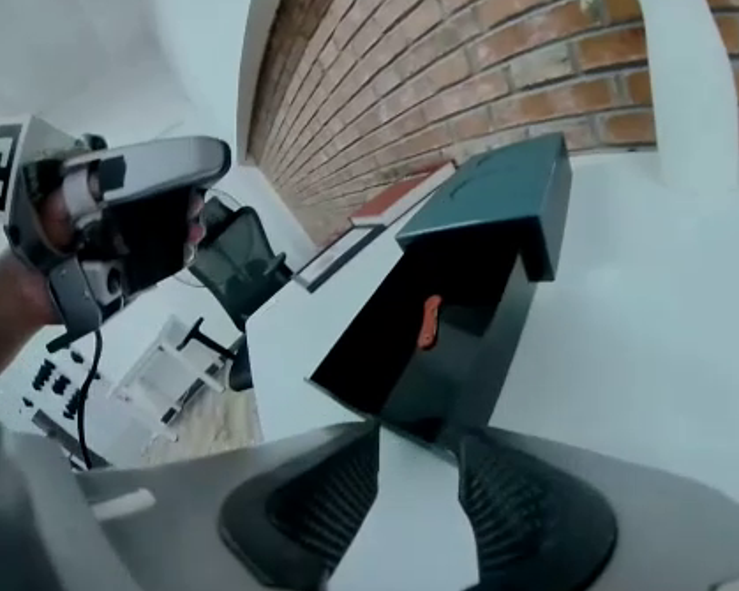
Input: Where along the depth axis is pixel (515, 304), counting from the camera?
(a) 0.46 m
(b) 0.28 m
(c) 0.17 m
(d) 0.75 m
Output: c
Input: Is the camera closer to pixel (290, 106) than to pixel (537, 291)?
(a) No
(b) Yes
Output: a
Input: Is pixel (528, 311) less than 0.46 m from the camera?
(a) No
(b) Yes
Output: b
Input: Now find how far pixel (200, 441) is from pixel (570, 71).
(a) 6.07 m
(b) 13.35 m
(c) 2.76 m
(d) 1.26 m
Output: c
